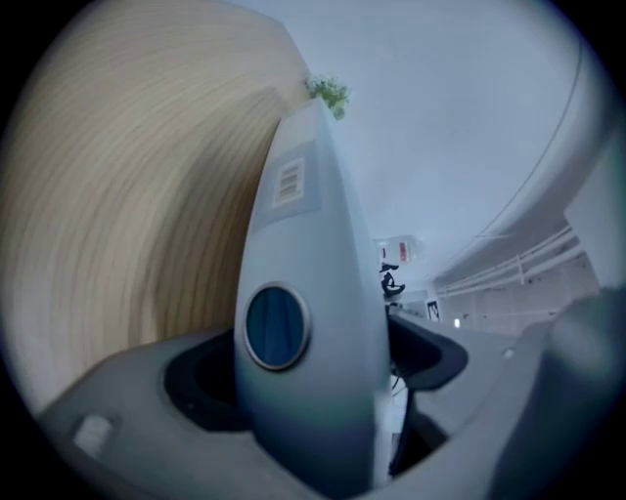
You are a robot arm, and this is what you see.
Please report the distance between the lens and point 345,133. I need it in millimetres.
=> 532 mm
